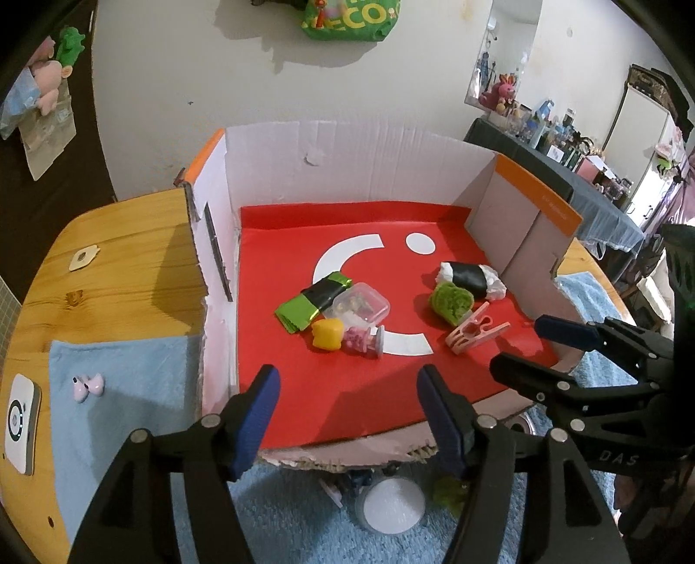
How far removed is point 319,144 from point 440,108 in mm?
1150

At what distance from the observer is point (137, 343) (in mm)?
154

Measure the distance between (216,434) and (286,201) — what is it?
21.0cm

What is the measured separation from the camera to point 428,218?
0.922 feet

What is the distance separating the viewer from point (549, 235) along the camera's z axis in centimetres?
18.7

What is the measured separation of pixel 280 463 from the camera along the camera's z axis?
0.307ft

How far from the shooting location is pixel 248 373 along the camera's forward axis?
0.16 m

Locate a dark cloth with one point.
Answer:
[565, 181]

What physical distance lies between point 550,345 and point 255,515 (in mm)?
262

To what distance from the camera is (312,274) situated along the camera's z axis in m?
0.22

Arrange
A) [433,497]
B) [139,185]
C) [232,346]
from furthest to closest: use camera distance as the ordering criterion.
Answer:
1. [139,185]
2. [232,346]
3. [433,497]

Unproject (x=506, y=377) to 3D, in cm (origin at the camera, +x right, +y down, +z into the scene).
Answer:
(8.8, 4.3, 12.5)

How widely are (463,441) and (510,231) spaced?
0.24 m

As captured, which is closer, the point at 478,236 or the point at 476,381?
the point at 476,381

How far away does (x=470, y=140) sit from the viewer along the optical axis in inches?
40.39

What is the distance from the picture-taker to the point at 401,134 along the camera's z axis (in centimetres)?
20.5

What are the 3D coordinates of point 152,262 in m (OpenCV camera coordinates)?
(-0.196, -0.039, 0.212)

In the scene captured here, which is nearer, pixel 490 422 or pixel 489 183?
pixel 490 422
